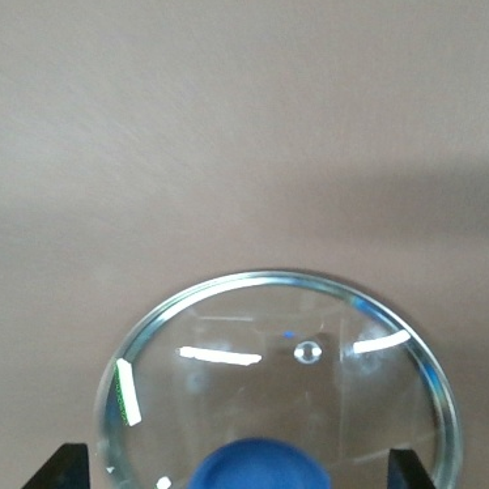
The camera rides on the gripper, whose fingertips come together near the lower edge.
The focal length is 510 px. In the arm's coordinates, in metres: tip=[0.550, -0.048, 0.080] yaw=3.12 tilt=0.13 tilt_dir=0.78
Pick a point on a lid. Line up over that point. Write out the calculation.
Lid: at (256, 400)
Going straight down, the gripper lands at: (248, 443)
Gap right in the picture ≈ -0.004 m
Gap up in the picture ≈ -0.007 m (as if seen from straight overhead; perspective puts the point's pixel above the landing spot)
Picture right, in the arm's axes = (cos(yaw), sin(yaw)) = (cos(3.12), sin(3.12)) = (-1.000, 0.022)
Picture up, in the arm's axes = (-sin(yaw), cos(yaw)) = (-0.022, -1.000)
Move = gap right × picture right + gap up × picture up = -0.004 × (-1.000, 0.022) + (-0.007) × (-0.022, -1.000) = (0.004, 0.007) m
Target = tip + move = (0.550, -0.048) + (0.004, 0.007) = (0.554, -0.041) m
Length of the move = √(0.004² + 0.007²) = 0.008 m
Lined up before the move (within 0.02 m)? 0.008 < 0.02, so yes
